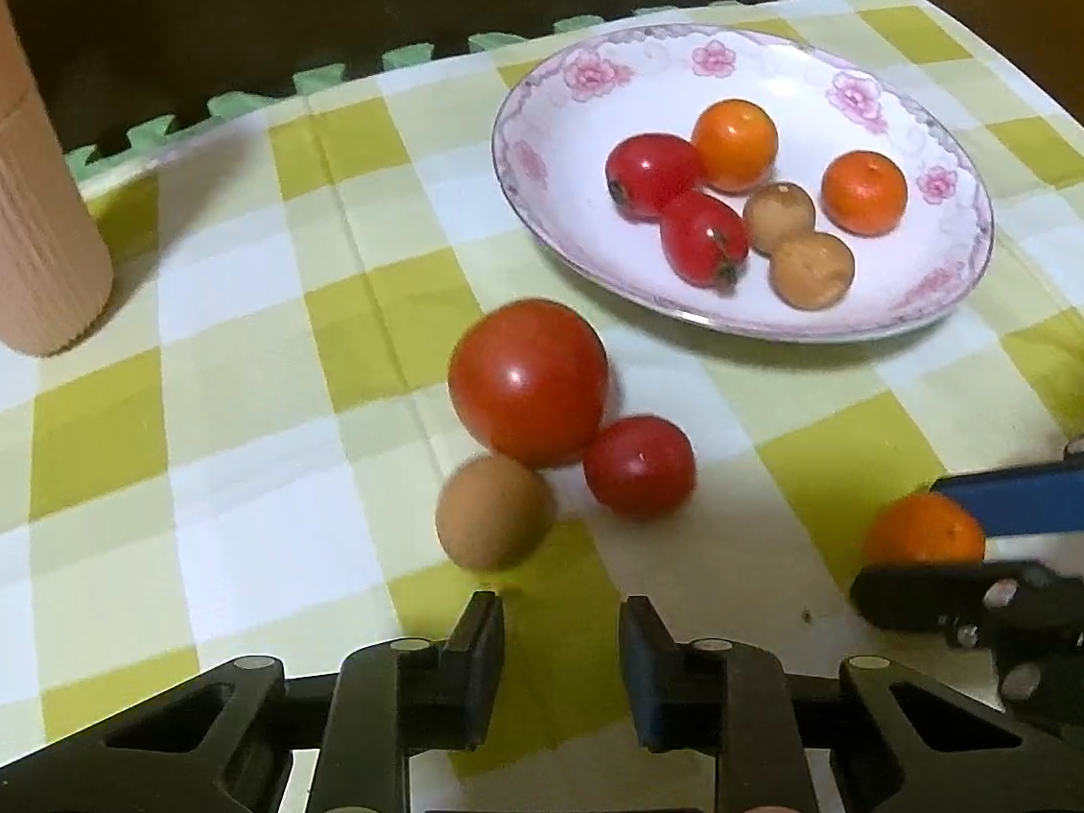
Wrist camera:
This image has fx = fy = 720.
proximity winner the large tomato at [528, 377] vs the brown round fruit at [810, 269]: the large tomato
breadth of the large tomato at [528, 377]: 41 mm
